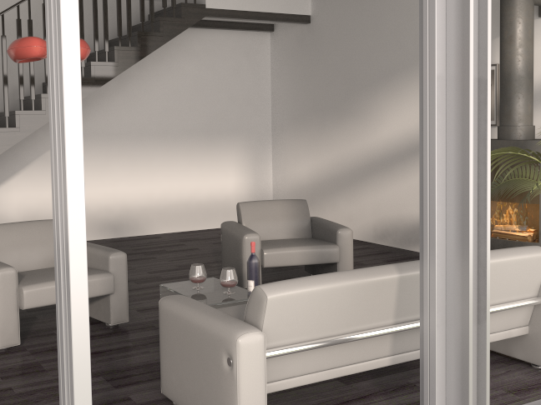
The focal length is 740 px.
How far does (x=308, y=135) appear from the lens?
964 cm

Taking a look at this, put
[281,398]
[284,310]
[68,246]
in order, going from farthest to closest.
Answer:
1. [281,398]
2. [284,310]
3. [68,246]

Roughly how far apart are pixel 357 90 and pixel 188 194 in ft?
8.79

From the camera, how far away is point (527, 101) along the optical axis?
6.01 meters

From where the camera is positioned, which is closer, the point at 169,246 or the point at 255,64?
the point at 169,246

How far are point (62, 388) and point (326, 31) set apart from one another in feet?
24.5

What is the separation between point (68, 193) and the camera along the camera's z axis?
7.10ft

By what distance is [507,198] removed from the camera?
6033 mm

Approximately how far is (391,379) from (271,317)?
120 cm

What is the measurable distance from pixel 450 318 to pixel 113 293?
2705mm

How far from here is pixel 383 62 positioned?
827 centimetres

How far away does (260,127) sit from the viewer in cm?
1030

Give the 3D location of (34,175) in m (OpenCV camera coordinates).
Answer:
(-2.81, -0.32, 8.72)

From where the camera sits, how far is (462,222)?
3004mm

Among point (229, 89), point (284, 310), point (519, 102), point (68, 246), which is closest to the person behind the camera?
point (68, 246)

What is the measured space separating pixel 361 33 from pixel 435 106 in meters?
5.80

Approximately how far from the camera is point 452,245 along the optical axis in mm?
3056

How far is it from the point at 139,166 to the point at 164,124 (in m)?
0.64

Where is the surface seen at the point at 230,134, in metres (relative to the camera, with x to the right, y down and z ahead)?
(-0.54, -0.93, 10.06)

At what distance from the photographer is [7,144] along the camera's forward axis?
24.8 feet

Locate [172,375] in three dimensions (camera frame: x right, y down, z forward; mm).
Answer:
(-480, 845, 3632)

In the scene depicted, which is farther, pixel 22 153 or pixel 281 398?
pixel 22 153

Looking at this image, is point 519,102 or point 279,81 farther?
point 279,81
